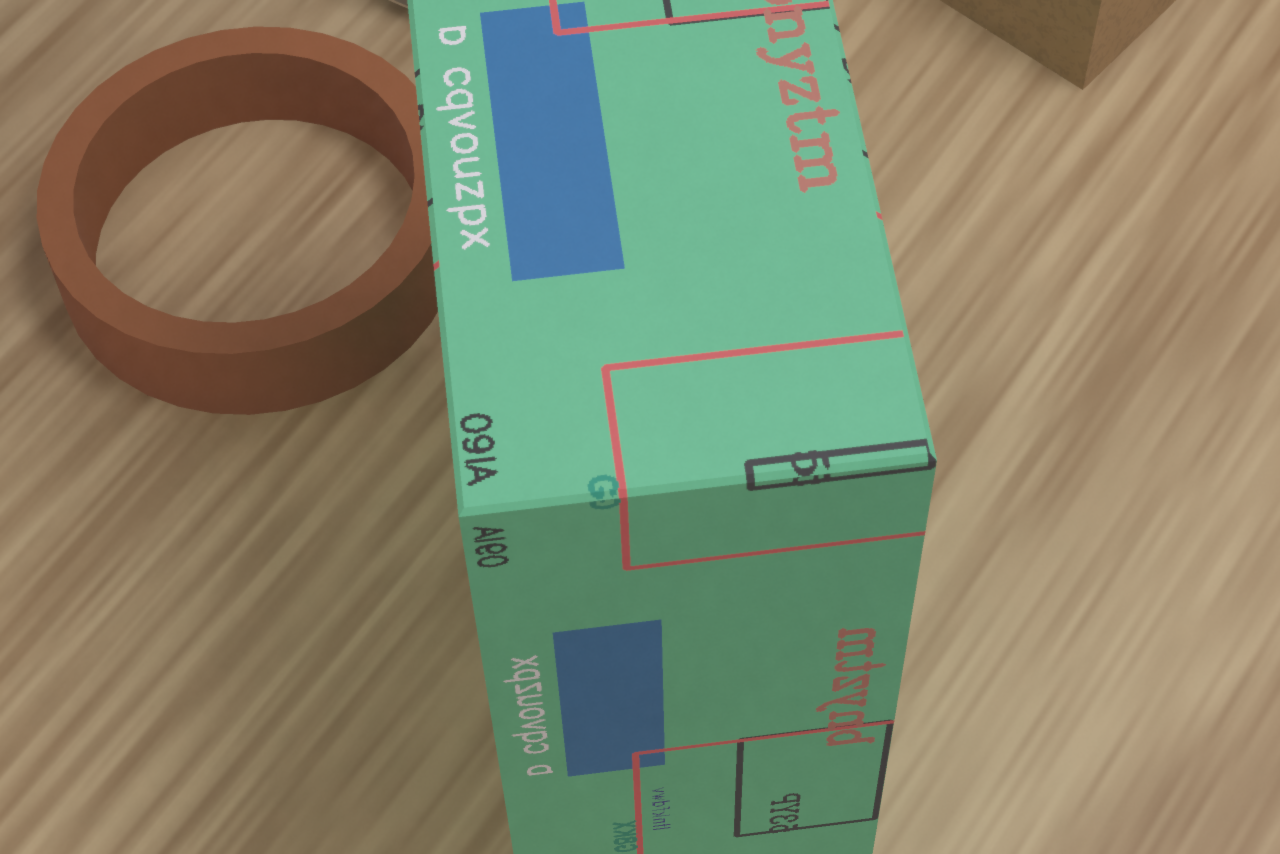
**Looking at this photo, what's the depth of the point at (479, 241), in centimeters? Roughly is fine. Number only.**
32

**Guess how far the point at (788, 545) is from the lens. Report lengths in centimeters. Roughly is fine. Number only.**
31

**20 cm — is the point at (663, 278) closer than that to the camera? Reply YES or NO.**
NO

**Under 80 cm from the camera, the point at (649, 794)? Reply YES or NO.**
YES

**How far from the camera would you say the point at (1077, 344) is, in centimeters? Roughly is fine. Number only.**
54

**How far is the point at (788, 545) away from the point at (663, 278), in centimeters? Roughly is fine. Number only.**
4

